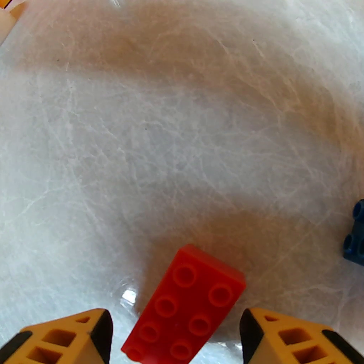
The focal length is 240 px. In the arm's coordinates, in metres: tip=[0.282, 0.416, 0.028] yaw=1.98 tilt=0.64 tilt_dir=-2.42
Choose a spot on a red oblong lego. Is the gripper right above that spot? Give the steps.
Red oblong lego: pixel (185, 310)
Going straight down, the gripper lands at: (175, 314)
Offset right in the image ≈ 0.004 m
Offset up in the image ≈ 0.002 m
Image right, in the arm's axes = (cos(yaw), sin(yaw)) = (cos(1.98), sin(1.98)) = (-0.398, 0.917)
Image up, in the arm's axes = (-sin(yaw), cos(yaw)) = (-0.917, -0.398)
Move = offset right × image right + offset up × image up = 0.004 × (-0.398, 0.917) + 0.002 × (-0.917, -0.398) = (-0.003, 0.003) m
Target = tip + move = (0.282, 0.416) + (-0.003, 0.003) = (0.279, 0.419) m
Length of the move = √((-0.003)² + 0.003²) = 0.004 m
Lined up (within 0.02 m)? 0.004 < 0.02, so yes
